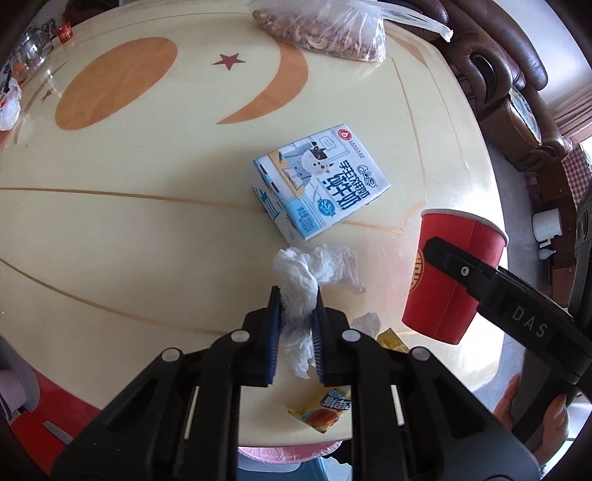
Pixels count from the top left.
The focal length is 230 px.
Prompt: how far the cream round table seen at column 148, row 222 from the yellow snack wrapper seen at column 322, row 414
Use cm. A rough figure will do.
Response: approx 21 cm

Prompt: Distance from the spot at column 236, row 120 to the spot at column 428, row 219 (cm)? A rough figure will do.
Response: My estimate is 19 cm.

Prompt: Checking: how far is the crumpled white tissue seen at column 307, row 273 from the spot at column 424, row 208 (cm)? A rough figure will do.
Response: Around 18 cm, point to point.

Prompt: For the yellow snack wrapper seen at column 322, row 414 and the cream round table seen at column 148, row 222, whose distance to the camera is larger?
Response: Farther: the cream round table

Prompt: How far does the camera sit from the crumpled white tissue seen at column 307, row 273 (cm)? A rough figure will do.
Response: 11 cm from the camera.

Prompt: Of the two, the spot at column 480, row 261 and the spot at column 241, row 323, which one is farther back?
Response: The more distant is the spot at column 241, row 323.

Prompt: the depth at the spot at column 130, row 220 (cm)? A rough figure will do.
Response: The depth is 15 cm.

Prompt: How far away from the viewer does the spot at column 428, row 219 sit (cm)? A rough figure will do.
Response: It's about 14 cm away.

